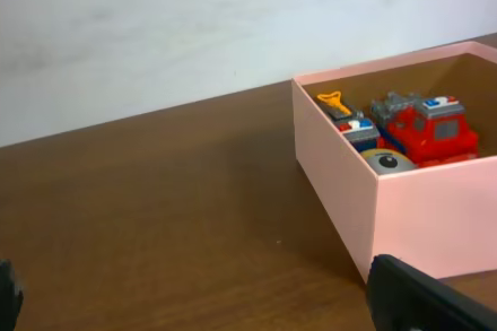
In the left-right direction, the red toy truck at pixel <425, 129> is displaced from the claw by 8 in to the right.
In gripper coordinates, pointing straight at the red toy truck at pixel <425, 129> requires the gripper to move down.
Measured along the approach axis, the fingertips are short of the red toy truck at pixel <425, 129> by 9 in.
